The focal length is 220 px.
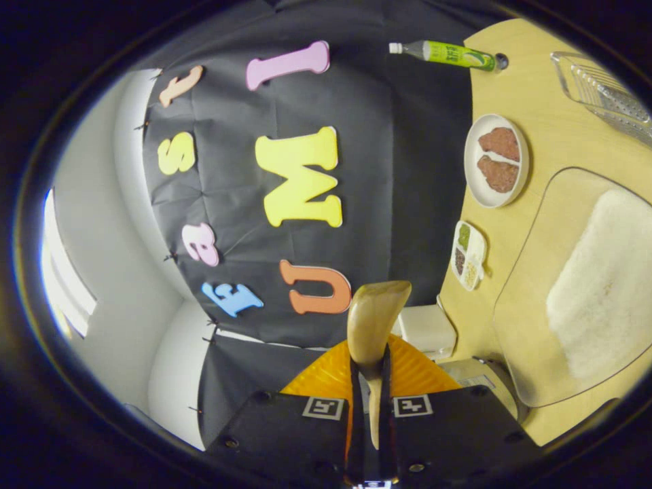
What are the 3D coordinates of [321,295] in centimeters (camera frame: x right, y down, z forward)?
(-2.2, 23.9, 88.0)

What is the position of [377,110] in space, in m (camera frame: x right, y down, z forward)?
(0.122, -0.425, 0.488)

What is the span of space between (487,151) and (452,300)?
52.8cm

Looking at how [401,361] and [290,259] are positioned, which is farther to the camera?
[290,259]

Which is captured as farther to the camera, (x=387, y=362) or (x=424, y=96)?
(x=424, y=96)

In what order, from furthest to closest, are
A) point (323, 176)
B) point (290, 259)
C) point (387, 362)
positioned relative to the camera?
point (290, 259), point (323, 176), point (387, 362)

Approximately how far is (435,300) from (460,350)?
28.0 centimetres

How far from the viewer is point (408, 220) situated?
2.092ft

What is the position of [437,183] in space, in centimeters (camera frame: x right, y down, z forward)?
(31.9, -20.7, 55.9)

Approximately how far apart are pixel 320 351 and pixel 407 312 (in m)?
0.588

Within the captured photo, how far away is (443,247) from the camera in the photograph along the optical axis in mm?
650

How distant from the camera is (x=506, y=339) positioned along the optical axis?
0.914 feet

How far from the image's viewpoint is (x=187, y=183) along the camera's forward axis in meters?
0.768

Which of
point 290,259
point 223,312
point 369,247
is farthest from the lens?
point 223,312

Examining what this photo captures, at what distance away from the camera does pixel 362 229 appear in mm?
701

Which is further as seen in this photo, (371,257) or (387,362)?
(371,257)

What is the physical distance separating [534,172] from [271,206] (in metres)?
0.750

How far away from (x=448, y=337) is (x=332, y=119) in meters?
0.786

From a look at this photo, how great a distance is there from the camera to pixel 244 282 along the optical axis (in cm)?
95.5

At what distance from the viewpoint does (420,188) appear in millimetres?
580

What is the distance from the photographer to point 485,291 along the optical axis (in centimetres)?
39.8

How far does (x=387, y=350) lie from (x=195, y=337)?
226.9 cm

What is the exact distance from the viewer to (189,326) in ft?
5.906
